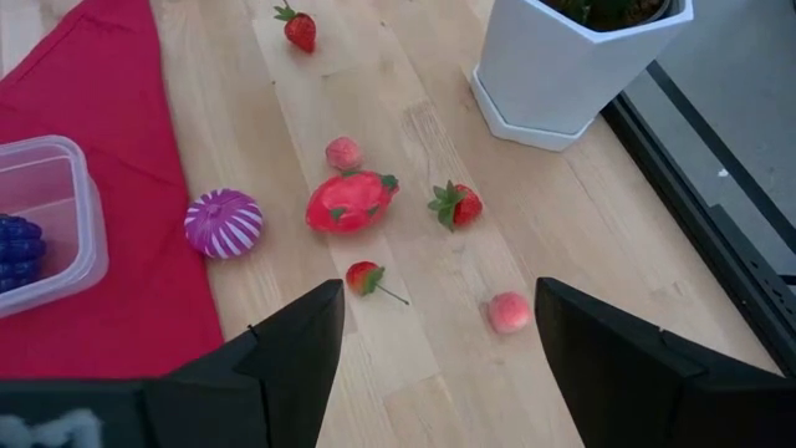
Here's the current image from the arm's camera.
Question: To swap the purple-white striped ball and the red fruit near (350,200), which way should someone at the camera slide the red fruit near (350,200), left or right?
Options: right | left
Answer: left

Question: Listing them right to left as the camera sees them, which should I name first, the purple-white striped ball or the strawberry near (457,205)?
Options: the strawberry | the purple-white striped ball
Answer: the strawberry

